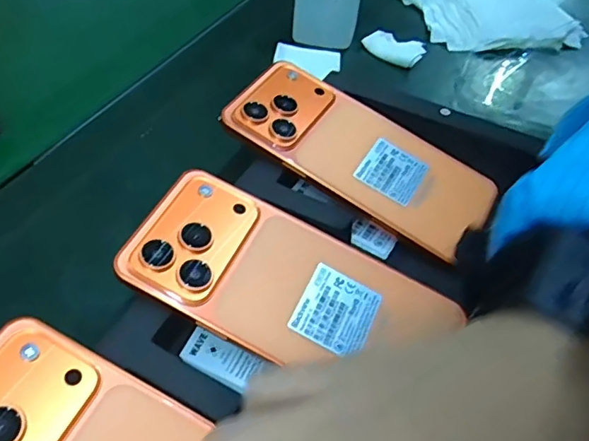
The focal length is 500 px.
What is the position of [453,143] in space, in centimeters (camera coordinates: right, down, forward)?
(9.9, -4.8, 32.3)

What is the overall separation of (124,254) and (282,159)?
10.7 cm

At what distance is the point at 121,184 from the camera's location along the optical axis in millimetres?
320

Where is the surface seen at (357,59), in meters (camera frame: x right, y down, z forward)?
(0.054, -0.141, 0.445)

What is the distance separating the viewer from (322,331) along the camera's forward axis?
232mm

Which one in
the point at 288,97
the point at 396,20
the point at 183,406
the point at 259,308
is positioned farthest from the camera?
the point at 396,20

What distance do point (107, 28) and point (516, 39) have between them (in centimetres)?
209.0

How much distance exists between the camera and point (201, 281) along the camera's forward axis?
22.8 cm

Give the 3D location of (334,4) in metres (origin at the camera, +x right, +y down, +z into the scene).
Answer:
(0.032, -0.175, 0.412)

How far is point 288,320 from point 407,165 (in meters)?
0.131

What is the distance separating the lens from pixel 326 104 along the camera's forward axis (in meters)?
0.324

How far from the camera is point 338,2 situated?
41.0 centimetres

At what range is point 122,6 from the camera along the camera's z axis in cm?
209.1

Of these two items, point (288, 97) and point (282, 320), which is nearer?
point (282, 320)

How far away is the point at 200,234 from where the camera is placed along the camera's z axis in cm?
24.1

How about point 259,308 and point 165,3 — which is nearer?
point 259,308

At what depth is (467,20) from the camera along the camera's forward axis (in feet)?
1.524

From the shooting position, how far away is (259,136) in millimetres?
292

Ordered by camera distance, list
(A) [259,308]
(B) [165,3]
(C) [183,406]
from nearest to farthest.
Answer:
(C) [183,406] → (A) [259,308] → (B) [165,3]

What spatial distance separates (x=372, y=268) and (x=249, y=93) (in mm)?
130

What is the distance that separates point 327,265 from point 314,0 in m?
0.258

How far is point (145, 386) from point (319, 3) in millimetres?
336

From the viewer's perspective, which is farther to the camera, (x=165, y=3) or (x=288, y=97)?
(x=165, y=3)
